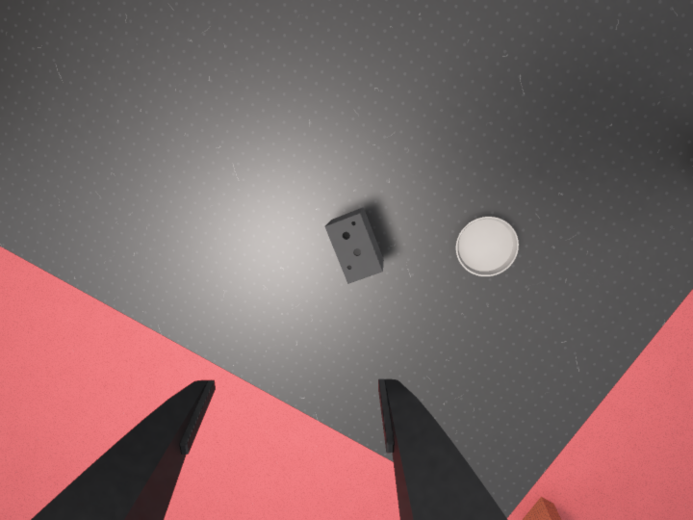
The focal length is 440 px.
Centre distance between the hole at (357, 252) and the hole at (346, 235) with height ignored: 2 cm
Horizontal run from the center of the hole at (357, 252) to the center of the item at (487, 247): 15 cm
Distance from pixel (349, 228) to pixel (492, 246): 17 cm
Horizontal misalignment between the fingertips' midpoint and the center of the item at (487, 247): 14 cm
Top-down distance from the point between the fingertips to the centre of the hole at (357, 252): 2 cm
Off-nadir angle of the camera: 14 deg
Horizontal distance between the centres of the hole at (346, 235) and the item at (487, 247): 16 cm
